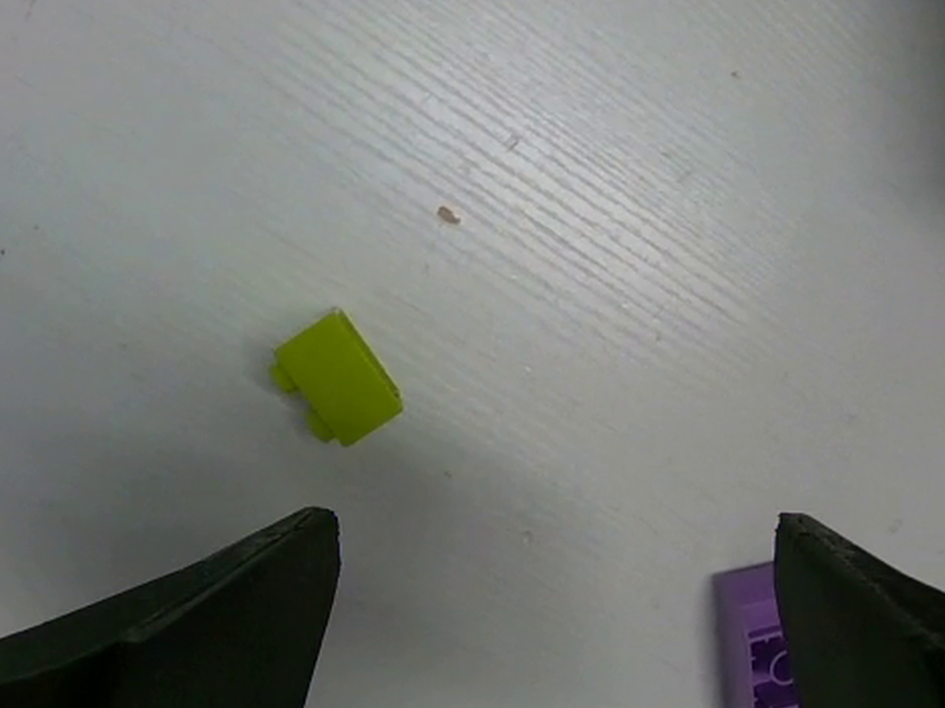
<question>Suppose the camera were aimed squarely at the purple brick located at (763, 704). Which way, right or left, should it pan to center the yellow-green brick located at (324, 363)?</question>
<answer>left</answer>
<question>In a mirror-image copy of this photo, is the purple brick located at (763, 704) to the left or right of the yellow-green brick located at (324, 363)?</question>
<answer>left</answer>
